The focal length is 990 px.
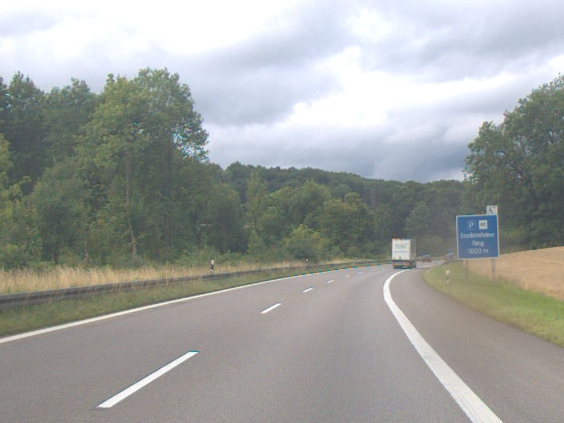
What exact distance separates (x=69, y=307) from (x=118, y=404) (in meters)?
15.1

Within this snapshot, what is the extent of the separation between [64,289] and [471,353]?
46.7ft

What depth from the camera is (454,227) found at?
2778 inches

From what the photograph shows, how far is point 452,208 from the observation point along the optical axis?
70.9 metres

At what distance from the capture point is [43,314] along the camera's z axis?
76.4ft

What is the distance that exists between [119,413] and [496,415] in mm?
3778

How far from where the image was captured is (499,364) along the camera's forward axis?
48.1 feet

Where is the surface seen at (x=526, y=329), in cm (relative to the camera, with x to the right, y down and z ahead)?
(550, 253, 2194)

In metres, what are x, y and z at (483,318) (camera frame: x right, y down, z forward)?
(5.36, 2.71, 26.05)

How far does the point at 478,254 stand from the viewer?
7067 cm

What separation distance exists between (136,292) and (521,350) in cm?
1714

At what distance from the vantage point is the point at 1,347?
17.4m

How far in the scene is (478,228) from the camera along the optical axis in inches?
2783

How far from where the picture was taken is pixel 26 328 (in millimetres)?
21093

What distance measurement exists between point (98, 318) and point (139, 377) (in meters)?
12.7

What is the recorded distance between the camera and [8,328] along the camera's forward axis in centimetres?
2016

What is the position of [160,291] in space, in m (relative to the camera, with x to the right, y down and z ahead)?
(-4.31, 2.75, 35.83)
